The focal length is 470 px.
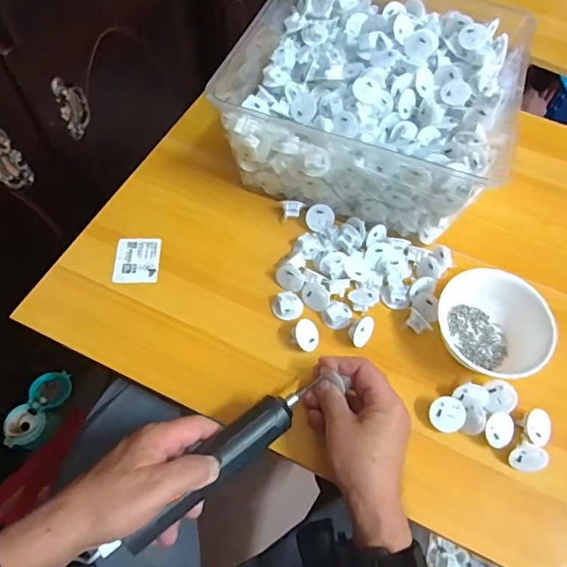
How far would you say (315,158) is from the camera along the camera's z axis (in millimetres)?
497

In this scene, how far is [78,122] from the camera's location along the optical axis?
61.4 cm

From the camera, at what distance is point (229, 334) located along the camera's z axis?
0.503 m

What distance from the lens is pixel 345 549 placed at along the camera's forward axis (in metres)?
0.374

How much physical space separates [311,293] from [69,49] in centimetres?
40.2

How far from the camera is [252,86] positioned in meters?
0.556

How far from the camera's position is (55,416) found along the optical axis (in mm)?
741

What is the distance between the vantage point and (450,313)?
513mm

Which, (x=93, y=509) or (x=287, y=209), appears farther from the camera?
(x=287, y=209)

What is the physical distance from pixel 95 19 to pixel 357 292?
442 millimetres

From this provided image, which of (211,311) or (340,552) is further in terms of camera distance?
(211,311)

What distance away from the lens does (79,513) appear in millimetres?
314

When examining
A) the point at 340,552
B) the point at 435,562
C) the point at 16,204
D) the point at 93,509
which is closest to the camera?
the point at 93,509

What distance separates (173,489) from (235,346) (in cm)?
18.0

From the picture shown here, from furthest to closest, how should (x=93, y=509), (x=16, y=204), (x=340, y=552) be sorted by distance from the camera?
(x=16, y=204) → (x=340, y=552) → (x=93, y=509)

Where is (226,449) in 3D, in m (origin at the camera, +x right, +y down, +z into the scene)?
(-0.047, 0.139, 0.394)

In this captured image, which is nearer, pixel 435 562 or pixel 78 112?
pixel 78 112

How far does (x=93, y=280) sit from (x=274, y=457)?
0.546 meters

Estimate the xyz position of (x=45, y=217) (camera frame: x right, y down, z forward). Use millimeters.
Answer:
(-327, -91, 645)

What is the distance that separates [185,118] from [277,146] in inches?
7.33

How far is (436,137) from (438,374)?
264 millimetres

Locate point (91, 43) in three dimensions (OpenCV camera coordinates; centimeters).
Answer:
(-23.3, -29.2, 56.8)

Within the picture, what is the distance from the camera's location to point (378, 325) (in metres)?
0.519
